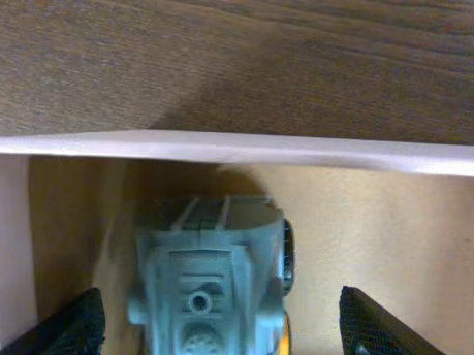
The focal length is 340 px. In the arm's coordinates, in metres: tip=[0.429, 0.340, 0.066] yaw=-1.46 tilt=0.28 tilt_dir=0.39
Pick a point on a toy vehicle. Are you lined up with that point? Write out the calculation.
Toy vehicle: at (214, 243)
Spot straight below the gripper: (212, 307)
Gap right in the image ~ 0.001 m
Gap up in the image ~ 0.020 m
Image right, in the arm's axes = (cos(yaw), sin(yaw)) = (cos(-1.46), sin(-1.46)) = (0.111, -0.994)
Image up, in the arm's axes = (-sin(yaw), cos(yaw)) = (0.994, 0.111)
Move = gap right * image right + gap up * image up = 0.001 * (0.111, -0.994) + 0.020 * (0.994, 0.111) = (0.020, 0.001) m
Goal = tip + move = (0.429, 0.340) + (0.020, 0.001) = (0.449, 0.341) m
Length of the move = sqrt(0.020**2 + 0.001**2) = 0.02002 m
Lined up (within 0.02 m)? 0.02002 >= 0.02, so no
